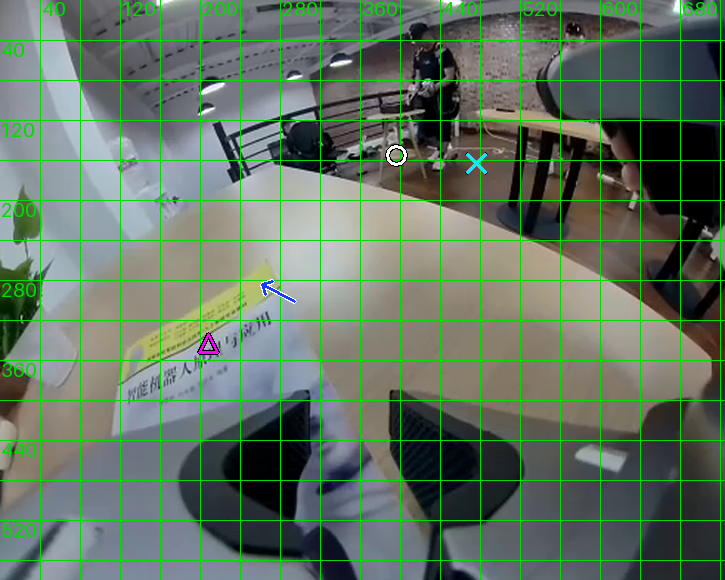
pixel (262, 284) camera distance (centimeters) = 19.2
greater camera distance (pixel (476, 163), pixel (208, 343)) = pixel (476, 163)
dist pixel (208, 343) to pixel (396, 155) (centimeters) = 273.8
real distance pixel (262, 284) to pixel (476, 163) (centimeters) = 324.3
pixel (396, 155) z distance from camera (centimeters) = 231.8
